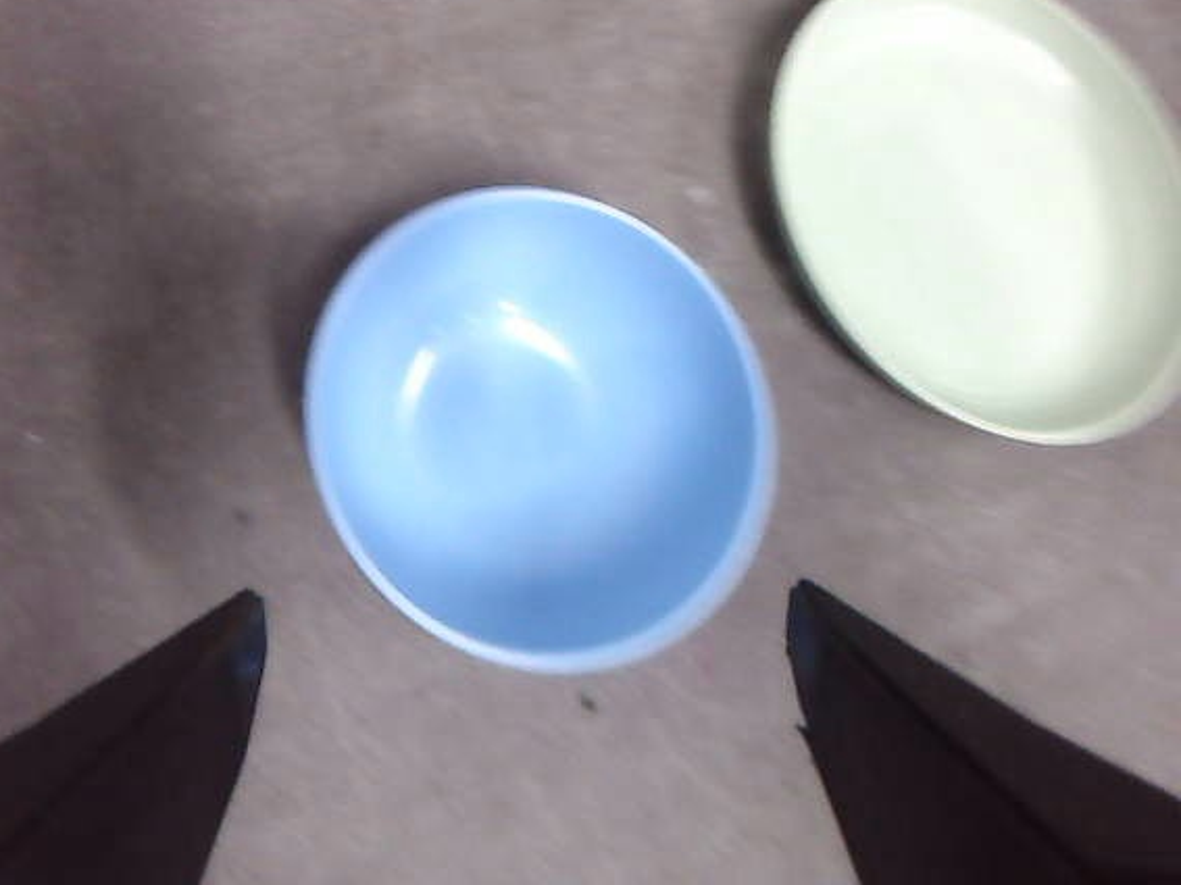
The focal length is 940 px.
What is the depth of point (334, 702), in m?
0.287
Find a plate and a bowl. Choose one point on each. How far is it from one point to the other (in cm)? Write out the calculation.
Plate: at (986, 198), depth: about 39.9 cm
Bowl: at (540, 423), depth: about 31.4 cm
Gap in the image plane: about 20.9 cm
Depth gap = 39.9 - 31.4 = 8.5 cm
Distance = sqrt(gap in the image plane^2 + depth gap^2) = sqrt(20.9^2 + 8.5^2) = 22.6 cm
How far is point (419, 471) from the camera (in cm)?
29.8
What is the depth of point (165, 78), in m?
0.317
